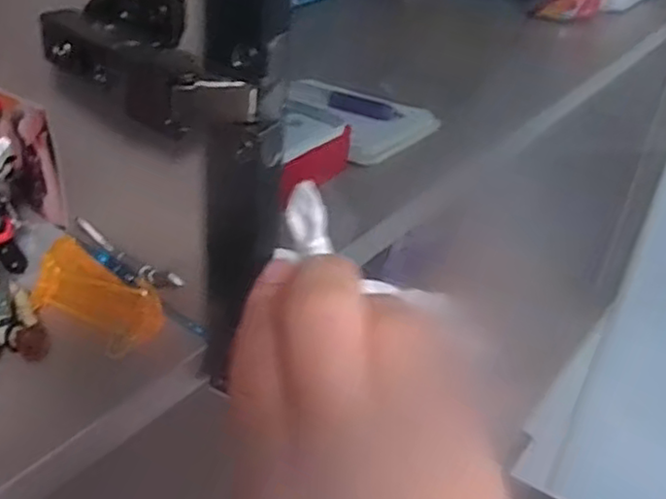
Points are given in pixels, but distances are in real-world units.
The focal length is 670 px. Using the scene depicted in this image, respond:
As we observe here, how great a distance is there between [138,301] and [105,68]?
96 millimetres

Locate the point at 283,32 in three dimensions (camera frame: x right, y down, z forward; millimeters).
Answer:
(-14, -59, 178)

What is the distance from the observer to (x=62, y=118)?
0.845 feet

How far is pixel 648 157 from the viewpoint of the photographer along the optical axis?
82.8 cm

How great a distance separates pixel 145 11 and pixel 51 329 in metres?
0.124

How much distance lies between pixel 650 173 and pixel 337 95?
0.541 metres

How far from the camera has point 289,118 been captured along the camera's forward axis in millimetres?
341

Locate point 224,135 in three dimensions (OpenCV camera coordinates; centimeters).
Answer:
(-3.3, -3.4, 19.4)

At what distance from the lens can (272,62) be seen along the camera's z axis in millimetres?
179

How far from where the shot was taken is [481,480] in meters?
0.177

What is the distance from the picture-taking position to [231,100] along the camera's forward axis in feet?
0.610

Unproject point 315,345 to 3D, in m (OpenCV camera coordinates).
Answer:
(-0.006, 0.023, 0.166)

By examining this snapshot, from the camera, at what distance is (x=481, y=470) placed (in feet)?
0.584

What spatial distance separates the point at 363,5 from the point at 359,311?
560mm

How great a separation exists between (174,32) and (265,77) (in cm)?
4.0

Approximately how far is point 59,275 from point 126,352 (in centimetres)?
4.9

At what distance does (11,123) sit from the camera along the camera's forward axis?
0.935 feet

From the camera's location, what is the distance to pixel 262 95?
0.637 feet
